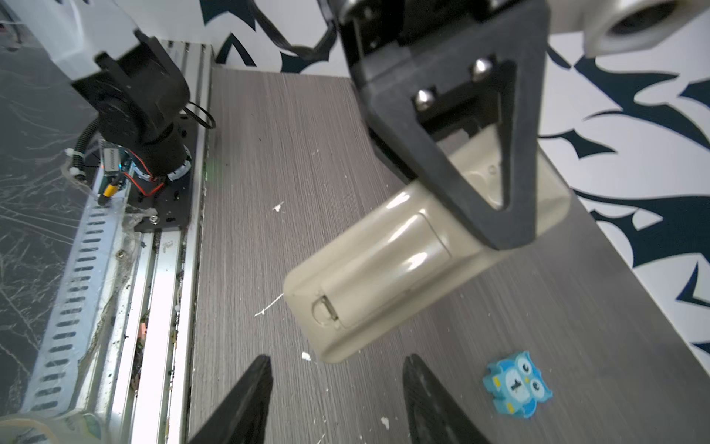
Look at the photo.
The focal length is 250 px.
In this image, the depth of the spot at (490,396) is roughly 29.7 cm.
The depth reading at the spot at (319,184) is 40.3 cm.
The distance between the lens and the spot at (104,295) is 26.9 cm.
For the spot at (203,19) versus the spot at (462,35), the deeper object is the spot at (203,19).
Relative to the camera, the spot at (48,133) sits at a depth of 34.8 cm.
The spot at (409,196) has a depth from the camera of 11.3 cm.
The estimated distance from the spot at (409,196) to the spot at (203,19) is 61.3 cm.
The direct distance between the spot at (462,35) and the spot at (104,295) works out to 37.3 cm.
